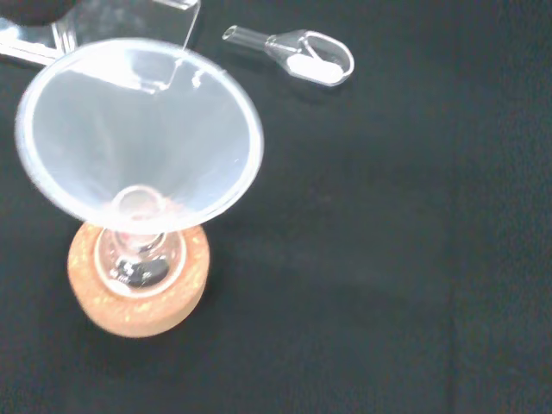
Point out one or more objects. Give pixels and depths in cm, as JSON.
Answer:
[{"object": "weighing funnel", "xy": [303, 55], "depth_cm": 43.0}]

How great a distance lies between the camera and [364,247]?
1.224 feet

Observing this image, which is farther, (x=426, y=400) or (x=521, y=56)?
(x=521, y=56)

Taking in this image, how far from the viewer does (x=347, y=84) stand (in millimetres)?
438

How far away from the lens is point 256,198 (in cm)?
37.6

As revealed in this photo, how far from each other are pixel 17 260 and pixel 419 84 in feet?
1.10

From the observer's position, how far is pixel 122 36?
41.7cm

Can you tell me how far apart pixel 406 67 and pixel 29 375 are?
36.7 cm

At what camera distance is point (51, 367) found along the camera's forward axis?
0.992 feet

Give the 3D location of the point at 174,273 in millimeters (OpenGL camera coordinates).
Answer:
(-58, -37, -293)

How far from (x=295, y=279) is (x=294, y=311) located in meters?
0.02

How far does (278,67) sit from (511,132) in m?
0.20

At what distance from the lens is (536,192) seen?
0.42m

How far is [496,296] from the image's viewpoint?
0.37m

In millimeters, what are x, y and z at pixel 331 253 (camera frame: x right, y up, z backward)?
(37, -32, -366)

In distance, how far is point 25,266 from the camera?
326 millimetres

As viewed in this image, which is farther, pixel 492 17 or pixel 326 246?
pixel 492 17
